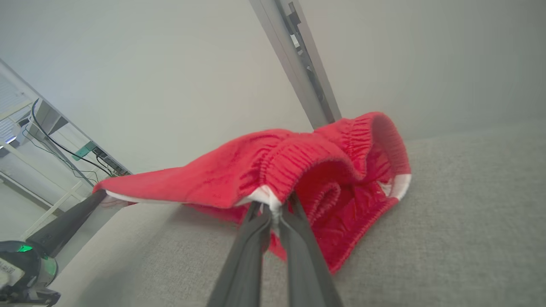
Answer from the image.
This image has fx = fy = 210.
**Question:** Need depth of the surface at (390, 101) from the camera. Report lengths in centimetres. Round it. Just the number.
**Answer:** 41

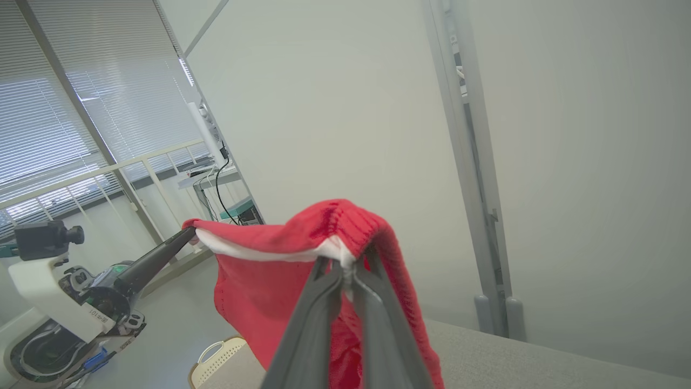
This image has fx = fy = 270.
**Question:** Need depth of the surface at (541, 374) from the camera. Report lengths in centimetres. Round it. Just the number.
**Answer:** 40

